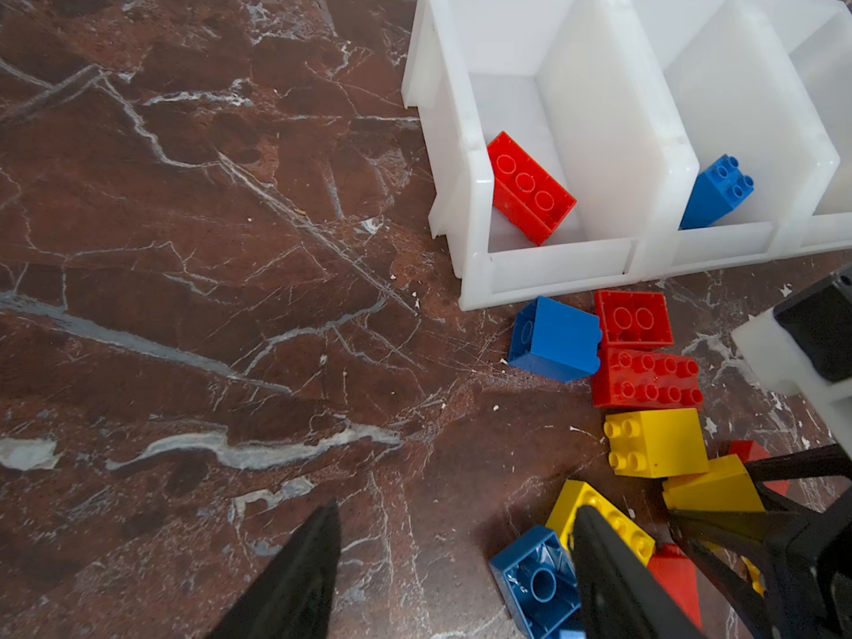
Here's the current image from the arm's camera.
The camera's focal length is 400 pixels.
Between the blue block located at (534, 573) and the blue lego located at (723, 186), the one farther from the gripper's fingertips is the blue lego.
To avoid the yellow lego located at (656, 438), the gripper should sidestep left.
